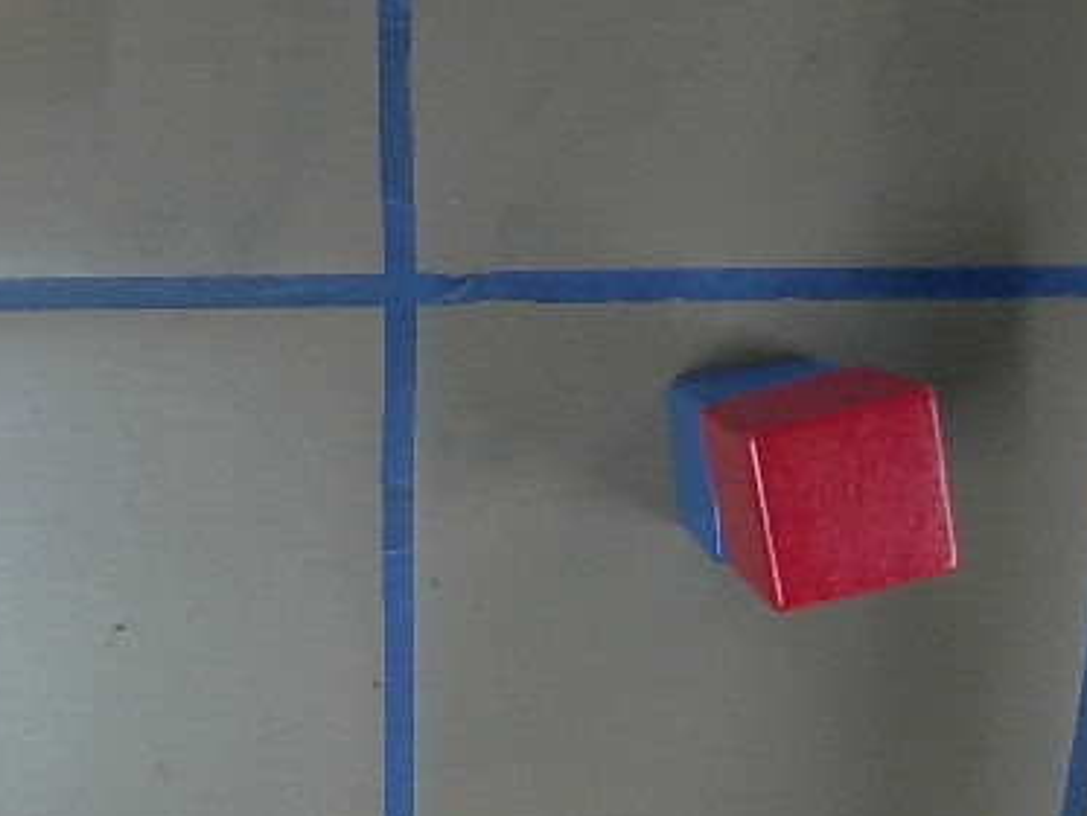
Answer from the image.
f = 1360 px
Do you know how wide the red block at pixel [829, 476] is in millimeters? No need to be exact. Leave out the unit. 57
What's the z-distance of the red block at pixel [829, 476] from the camera in millimeters? No need to be exact. Leave out the unit. 343
